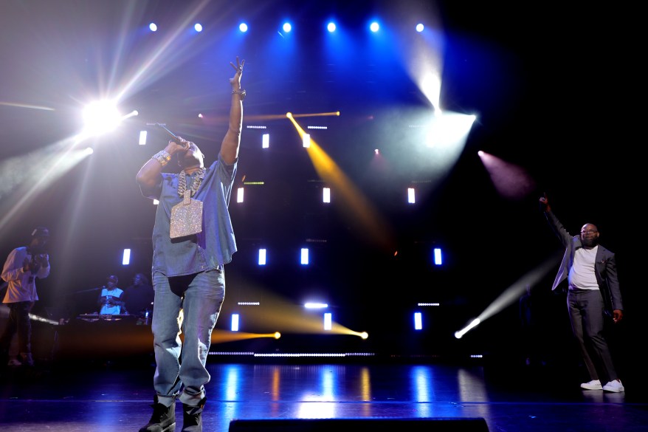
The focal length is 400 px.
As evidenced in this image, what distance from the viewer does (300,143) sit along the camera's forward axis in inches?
352

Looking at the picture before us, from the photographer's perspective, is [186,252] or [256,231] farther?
[256,231]

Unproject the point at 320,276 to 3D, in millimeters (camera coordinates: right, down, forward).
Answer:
(-69, 1255, 8234)

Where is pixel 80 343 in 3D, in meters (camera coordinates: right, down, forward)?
(-3.55, 1.85, 5.78)

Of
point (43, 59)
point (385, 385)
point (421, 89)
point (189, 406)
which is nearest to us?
point (189, 406)

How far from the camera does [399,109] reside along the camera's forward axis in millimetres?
8773

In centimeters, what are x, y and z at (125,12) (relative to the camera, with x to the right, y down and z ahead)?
(-340, -348, 680)

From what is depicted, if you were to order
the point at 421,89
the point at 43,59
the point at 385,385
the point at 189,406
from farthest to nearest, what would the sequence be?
the point at 421,89
the point at 43,59
the point at 385,385
the point at 189,406

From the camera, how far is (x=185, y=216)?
2102 mm

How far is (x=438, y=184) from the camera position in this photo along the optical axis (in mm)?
8797

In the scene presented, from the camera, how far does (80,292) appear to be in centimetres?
830

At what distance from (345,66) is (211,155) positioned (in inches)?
136

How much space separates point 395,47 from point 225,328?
257 inches

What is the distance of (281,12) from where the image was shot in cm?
729

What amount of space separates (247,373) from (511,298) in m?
5.47

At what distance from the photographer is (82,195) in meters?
8.62

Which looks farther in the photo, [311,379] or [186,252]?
[311,379]

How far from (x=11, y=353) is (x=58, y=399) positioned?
4.25m

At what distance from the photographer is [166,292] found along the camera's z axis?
6.77 ft

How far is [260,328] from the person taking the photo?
7957 mm

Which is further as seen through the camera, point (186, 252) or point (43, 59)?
point (43, 59)

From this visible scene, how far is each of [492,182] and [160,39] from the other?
7411 millimetres

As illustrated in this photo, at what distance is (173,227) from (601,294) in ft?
14.5
